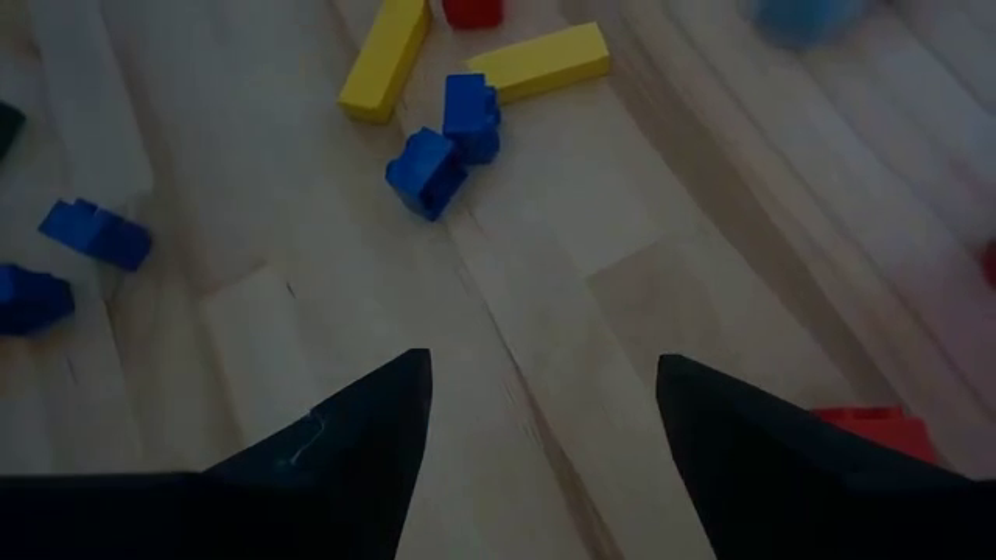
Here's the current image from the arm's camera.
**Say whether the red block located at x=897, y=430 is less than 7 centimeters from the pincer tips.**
no

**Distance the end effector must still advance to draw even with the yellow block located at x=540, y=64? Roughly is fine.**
0.19 meters

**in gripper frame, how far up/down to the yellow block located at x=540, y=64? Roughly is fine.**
up: 0.07 meters

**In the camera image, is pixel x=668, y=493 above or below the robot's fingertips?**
below

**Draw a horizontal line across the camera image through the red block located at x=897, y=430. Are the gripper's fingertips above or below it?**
above

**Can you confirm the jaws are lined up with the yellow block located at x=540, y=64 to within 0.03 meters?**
no

